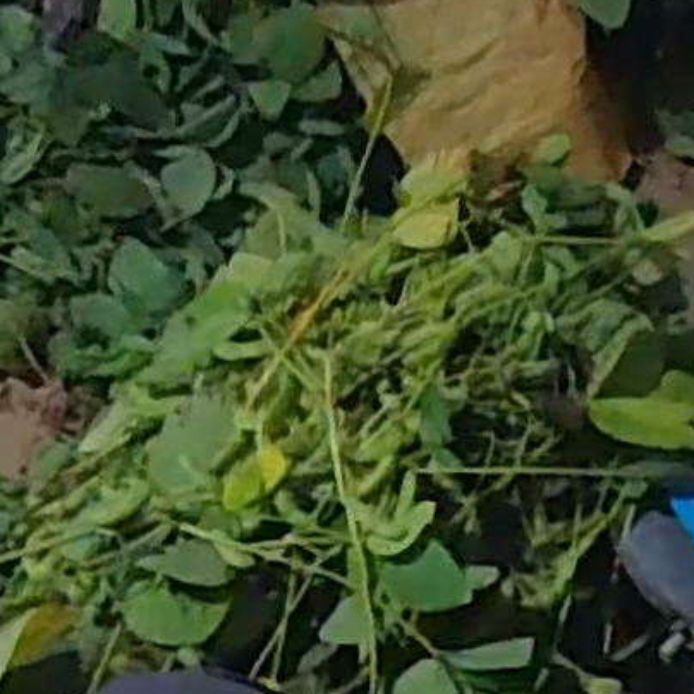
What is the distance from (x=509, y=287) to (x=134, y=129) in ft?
2.367

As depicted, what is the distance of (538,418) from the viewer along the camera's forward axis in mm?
903

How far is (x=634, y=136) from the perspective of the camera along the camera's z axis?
1.767 meters

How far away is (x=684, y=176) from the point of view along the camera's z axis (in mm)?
1794

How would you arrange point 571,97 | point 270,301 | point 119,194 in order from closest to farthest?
point 270,301, point 119,194, point 571,97

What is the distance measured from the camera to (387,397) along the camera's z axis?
2.920ft

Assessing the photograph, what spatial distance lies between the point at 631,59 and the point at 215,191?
657 millimetres

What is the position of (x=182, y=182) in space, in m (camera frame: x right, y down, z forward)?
(-0.210, -0.210, 1.507)

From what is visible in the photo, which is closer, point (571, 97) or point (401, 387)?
point (401, 387)

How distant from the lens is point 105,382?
1245 mm

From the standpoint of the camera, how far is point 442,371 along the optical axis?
0.903m

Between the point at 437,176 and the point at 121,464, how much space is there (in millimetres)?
372

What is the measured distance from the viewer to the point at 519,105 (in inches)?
63.53

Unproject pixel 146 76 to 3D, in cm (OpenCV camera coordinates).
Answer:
(-26.0, -35.1, 152.3)

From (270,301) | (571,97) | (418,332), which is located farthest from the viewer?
(571,97)

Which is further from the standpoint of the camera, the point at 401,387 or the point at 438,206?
the point at 438,206

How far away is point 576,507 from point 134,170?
0.810 metres

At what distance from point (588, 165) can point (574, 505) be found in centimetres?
91.2

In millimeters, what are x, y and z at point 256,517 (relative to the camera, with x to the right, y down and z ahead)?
(-62, 117, 823)

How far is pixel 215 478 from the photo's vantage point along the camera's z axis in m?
0.838

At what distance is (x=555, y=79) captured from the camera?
1625mm

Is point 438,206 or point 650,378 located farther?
point 438,206

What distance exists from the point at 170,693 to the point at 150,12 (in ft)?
4.032
